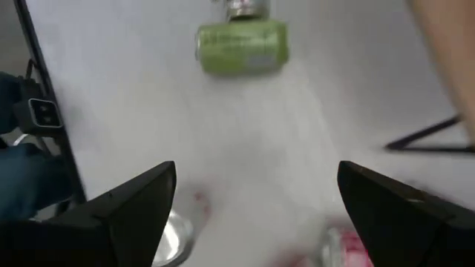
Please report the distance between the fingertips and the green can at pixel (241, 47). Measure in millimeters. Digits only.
236
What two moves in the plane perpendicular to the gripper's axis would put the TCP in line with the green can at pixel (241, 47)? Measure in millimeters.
5 left, 51 up
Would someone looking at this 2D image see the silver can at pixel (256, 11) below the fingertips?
no
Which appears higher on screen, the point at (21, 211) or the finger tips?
the finger tips
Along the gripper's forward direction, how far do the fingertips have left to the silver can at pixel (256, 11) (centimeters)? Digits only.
25.3
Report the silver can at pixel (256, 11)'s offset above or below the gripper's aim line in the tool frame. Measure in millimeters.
94 up
